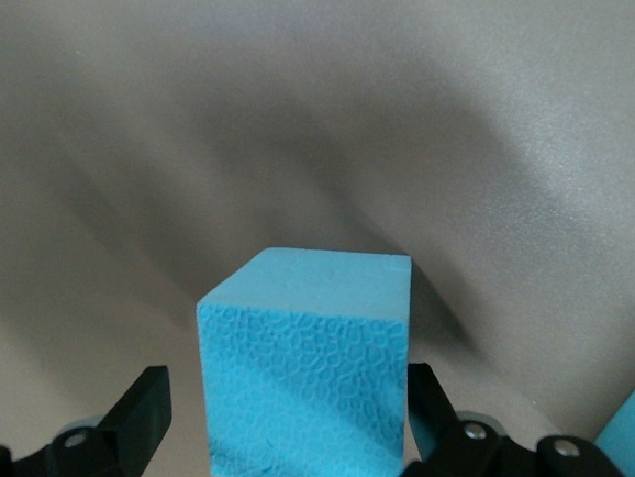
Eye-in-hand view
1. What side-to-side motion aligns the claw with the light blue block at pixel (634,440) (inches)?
right by 4.6
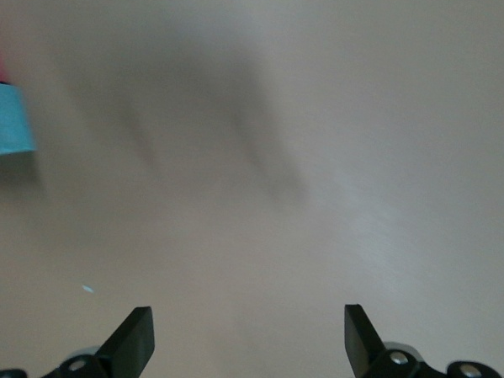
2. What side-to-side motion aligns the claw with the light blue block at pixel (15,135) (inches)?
left by 8.6
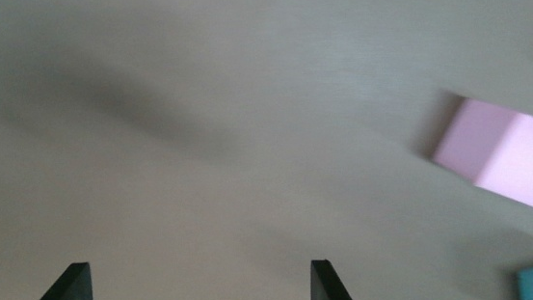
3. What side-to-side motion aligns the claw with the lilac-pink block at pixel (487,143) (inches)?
right by 8.5
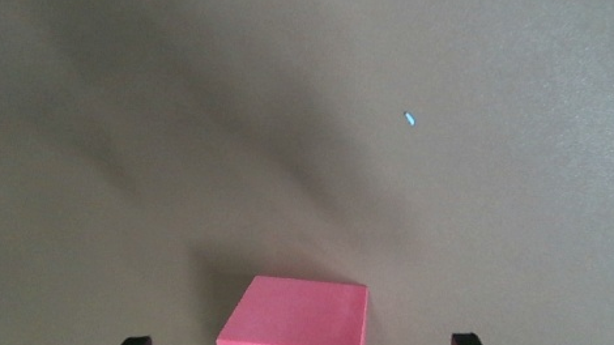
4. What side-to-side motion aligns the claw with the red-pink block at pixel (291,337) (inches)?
left by 0.3
